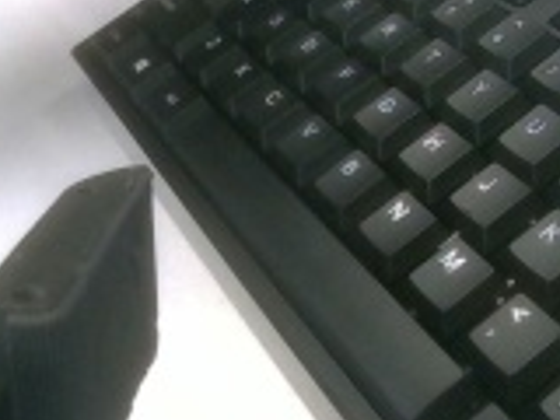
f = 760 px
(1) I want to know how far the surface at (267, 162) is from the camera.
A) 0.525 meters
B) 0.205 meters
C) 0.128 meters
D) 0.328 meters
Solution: B)
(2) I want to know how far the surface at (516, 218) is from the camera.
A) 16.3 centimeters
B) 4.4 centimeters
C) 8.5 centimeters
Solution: A)
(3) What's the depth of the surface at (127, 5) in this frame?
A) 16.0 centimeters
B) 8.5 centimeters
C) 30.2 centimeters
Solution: C)
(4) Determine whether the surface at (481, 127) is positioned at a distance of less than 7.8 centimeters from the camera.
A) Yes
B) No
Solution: B)
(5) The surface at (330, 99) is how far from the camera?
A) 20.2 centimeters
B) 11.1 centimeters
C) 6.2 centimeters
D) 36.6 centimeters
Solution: A)
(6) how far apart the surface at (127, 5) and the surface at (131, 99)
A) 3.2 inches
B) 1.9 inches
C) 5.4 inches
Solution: A)
